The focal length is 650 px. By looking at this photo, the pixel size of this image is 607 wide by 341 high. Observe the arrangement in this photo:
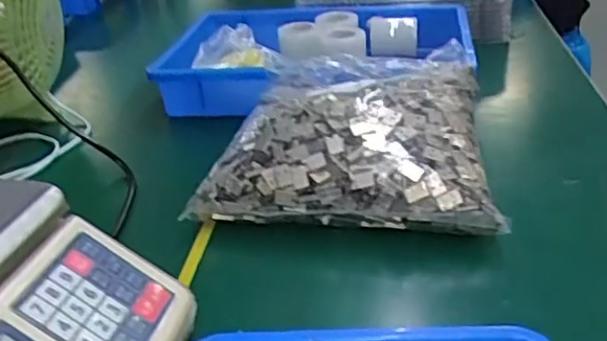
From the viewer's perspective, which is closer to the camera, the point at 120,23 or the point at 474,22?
the point at 474,22

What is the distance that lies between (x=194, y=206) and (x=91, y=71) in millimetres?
595

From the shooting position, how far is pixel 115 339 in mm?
374

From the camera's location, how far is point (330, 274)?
526mm

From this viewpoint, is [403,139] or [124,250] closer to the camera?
[124,250]

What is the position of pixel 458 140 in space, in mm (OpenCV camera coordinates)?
(128, -25, 536)

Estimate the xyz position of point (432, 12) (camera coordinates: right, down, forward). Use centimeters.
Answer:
(17.5, -21.5, 88.2)

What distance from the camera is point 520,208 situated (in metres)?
0.545

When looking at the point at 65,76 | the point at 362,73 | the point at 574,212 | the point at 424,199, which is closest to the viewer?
the point at 424,199

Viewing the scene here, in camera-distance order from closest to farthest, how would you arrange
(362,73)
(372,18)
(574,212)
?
(574,212), (362,73), (372,18)

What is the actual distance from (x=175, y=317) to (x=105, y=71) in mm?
736

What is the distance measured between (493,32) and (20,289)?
74.0cm

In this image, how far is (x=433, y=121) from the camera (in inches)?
21.26

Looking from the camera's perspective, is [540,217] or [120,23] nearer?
[540,217]

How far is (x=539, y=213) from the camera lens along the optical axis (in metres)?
0.544

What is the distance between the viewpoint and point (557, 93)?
71.0 cm

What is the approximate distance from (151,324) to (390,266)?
0.690 ft

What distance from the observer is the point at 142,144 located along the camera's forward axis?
990 millimetres

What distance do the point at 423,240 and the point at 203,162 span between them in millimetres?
439

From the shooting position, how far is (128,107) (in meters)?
1.047

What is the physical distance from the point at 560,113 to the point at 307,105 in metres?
0.283

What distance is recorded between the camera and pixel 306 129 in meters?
0.542

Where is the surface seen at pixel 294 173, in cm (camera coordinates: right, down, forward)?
(-0.7, 0.2, 52.2)
